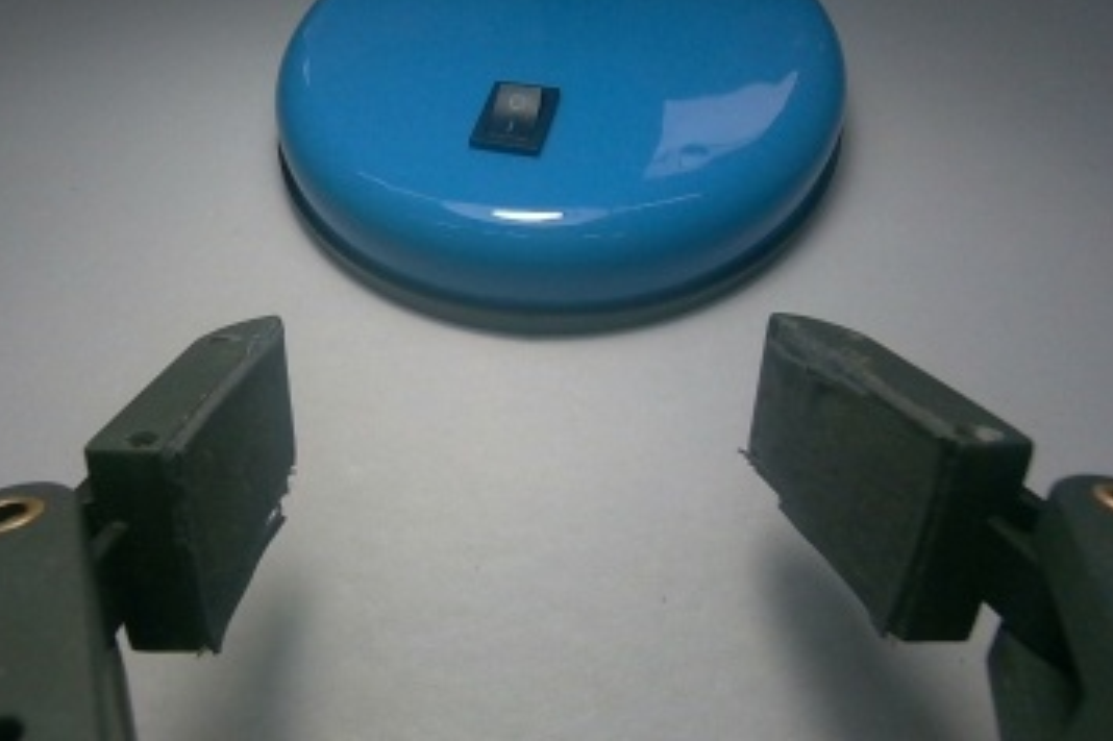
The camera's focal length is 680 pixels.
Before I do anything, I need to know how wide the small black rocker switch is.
Approx. 1.4cm
